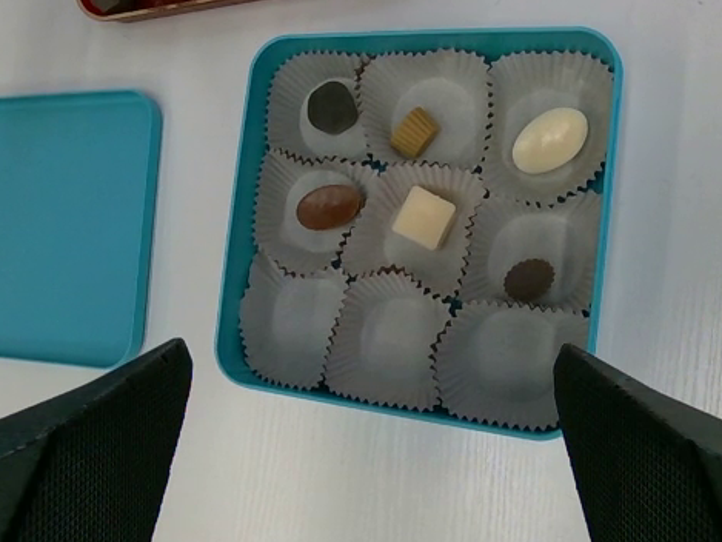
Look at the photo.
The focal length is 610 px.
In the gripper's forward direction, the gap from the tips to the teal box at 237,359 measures 3.8 inches.
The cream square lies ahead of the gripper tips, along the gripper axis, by 5.9 inches.
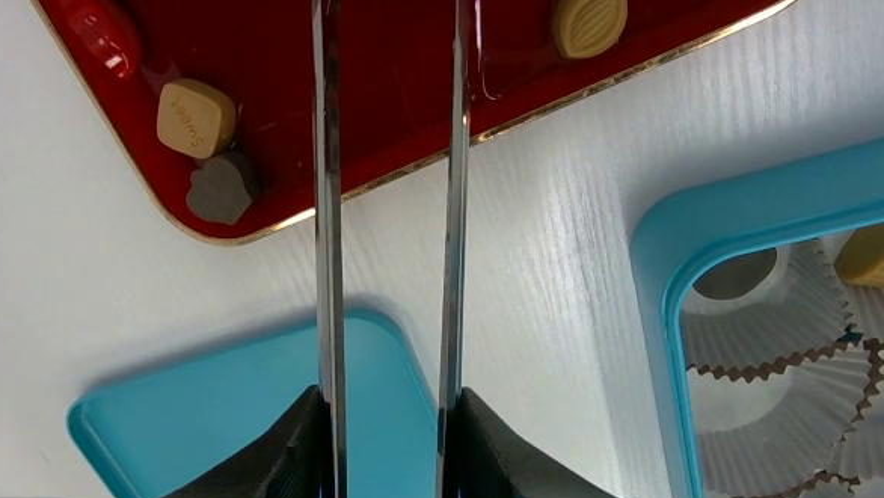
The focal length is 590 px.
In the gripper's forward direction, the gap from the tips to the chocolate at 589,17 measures 4.1 inches.
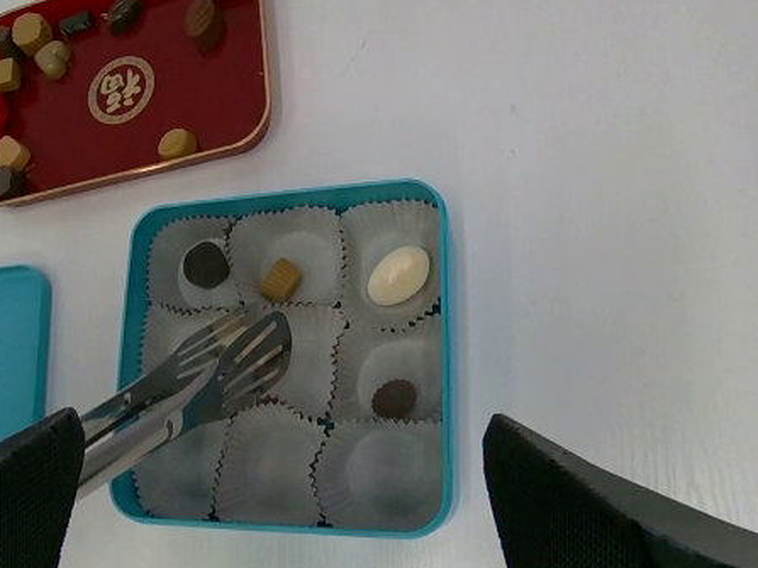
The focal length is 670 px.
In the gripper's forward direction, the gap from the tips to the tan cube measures 8.1 inches.
